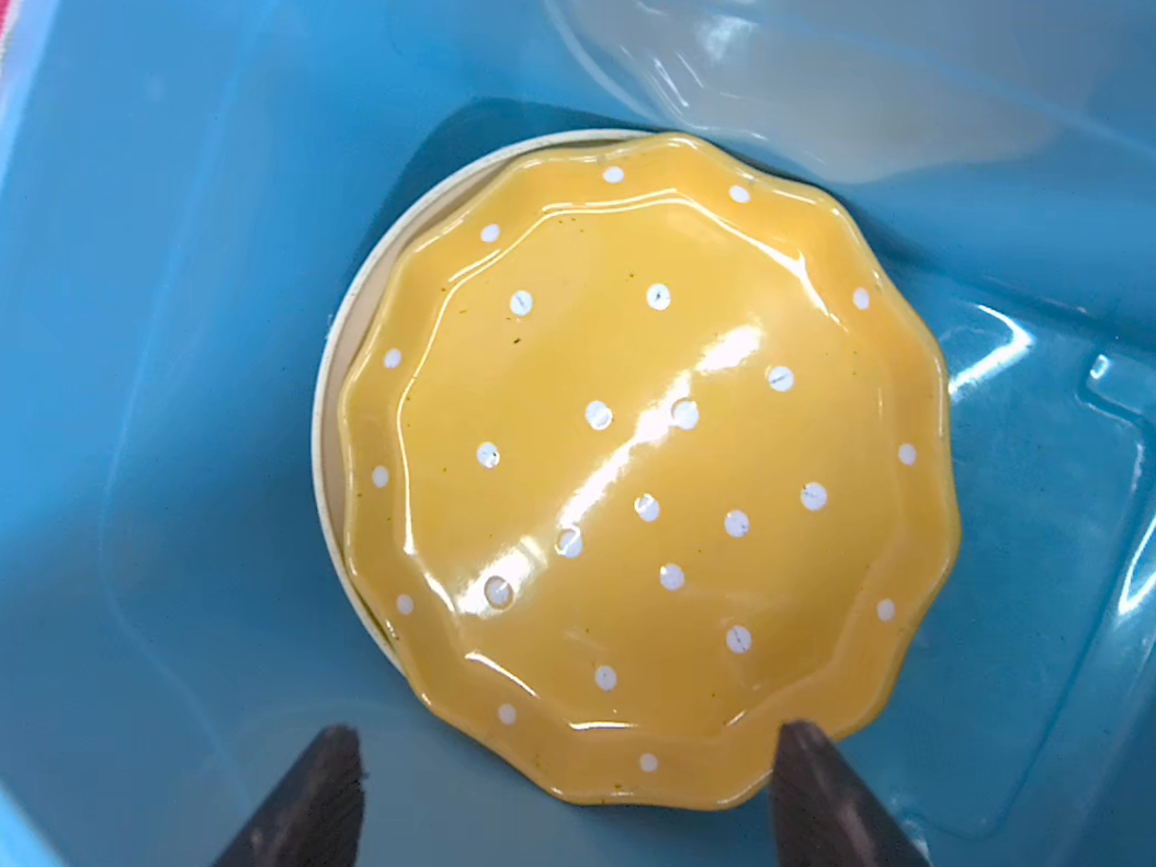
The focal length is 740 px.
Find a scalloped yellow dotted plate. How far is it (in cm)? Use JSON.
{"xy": [653, 468], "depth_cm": 24.2}
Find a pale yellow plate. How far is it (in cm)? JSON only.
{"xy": [329, 412], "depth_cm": 24.9}
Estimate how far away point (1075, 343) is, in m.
0.240
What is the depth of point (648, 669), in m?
0.238
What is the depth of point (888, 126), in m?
0.164
